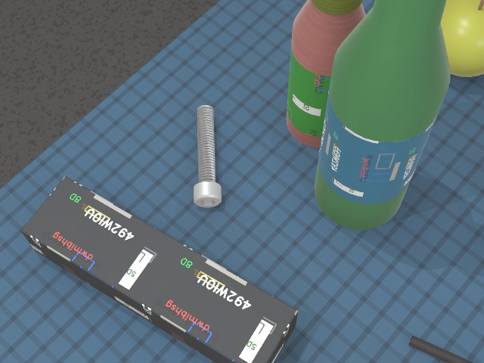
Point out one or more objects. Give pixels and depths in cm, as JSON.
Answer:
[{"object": "bolt", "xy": [206, 160], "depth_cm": 49.2}]

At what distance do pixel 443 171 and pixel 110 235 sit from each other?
0.755 ft

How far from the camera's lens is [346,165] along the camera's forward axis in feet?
1.36

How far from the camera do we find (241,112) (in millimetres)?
527

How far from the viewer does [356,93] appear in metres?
0.36

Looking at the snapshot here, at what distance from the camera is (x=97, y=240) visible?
0.44 m

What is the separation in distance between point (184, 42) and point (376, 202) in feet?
0.68

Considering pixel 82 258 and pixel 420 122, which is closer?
pixel 420 122

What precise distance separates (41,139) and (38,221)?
848 millimetres

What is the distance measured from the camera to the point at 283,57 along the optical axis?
1.800ft

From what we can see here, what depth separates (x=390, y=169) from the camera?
40.8cm

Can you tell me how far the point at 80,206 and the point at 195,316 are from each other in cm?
10.3

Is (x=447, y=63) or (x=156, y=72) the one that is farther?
(x=156, y=72)

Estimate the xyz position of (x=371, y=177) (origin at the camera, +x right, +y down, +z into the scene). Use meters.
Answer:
(0.074, -0.002, 0.416)

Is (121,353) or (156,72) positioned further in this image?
(156,72)

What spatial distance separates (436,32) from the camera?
335 mm

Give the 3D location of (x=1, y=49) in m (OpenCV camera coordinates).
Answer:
(-0.449, -0.246, 1.355)

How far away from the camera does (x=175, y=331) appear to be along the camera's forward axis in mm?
435
